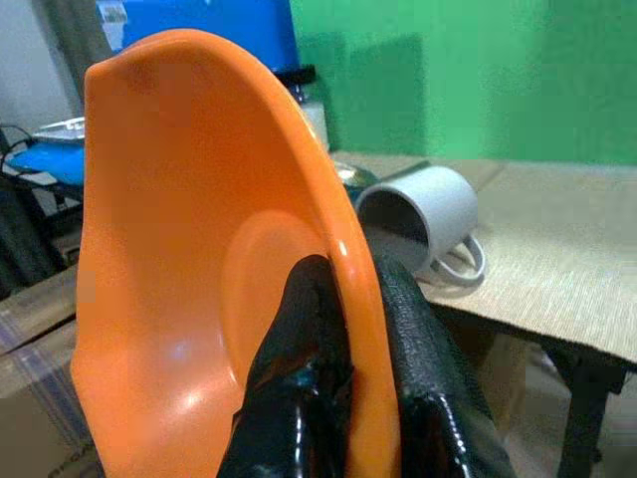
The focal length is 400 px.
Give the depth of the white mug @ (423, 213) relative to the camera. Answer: 12.8 inches.
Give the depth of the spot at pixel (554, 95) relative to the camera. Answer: 19.3 inches.
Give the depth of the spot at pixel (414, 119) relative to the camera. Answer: 24.4 inches.
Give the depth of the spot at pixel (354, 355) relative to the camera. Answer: 2.4 inches.
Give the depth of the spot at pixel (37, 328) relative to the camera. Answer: 28.8 inches.
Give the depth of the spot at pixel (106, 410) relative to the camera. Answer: 7.3 inches.
